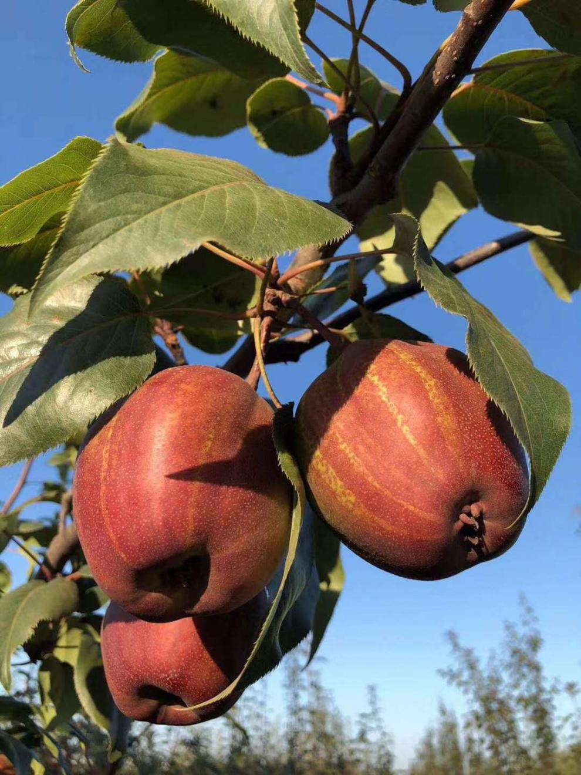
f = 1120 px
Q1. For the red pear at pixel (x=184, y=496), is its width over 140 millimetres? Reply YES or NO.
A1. NO

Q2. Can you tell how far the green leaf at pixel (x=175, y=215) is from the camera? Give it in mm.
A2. 309 millimetres

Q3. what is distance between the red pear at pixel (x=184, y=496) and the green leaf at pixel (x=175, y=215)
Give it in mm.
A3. 85 millimetres

